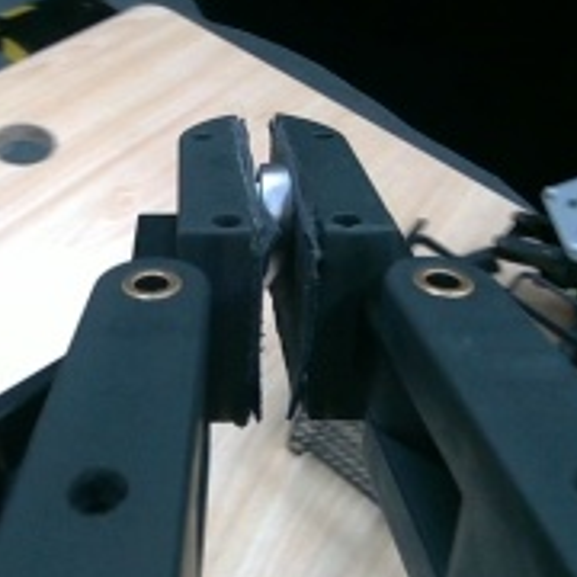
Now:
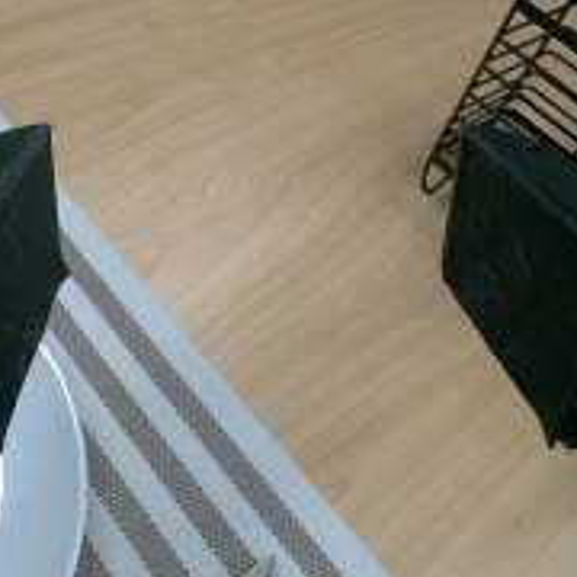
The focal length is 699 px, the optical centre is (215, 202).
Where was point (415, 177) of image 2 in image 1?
[279, 440]
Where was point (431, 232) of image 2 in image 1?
[304, 509]
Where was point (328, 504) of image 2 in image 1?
out of view
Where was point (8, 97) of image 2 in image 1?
out of view
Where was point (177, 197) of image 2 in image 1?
hidden
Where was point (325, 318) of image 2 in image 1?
out of view
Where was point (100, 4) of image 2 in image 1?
out of view
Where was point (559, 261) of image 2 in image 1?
on the gripper
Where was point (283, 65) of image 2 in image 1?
hidden
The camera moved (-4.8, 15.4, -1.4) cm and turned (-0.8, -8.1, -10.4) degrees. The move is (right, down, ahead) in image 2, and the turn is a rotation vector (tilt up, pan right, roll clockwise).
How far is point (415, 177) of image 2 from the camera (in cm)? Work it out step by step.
Match in image 1: (279, 440)
Lens distortion: small
Corrected for the turn = (279, 440) rotated by (0.8, 8.1, 10.4) degrees = (335, 450)
Parallax in y = 450 - 177 = 273 px
Pixels from centre = 450 - 202 = 248 px
Depth = (focal length * move down - pixels from centre * move ahead) / parallax = (699 * 15.4 - 248 * (-1.4)) / 273 = (10764.6 - (-347.2)) / 273 = 11111.8 / 273 = 40.7 cm
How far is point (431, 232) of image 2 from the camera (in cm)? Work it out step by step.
Match in image 1: (304, 509)
Lens distortion: small
Corrected for the turn = (304, 509) rotated by (0.8, 8.1, 10.4) degrees = (348, 524)
Parallax in y = 524 - 232 = 292 px
Pixels from centre = 524 - 202 = 322 px
Depth = (focal length * move down - pixels from centre * move ahead) / parallax = (699 * 15.4 - 322 * (-1.4)) / 292 = (10764.6 - (-450.8)) / 292 = 11215.4 / 292 = 38.4 cm
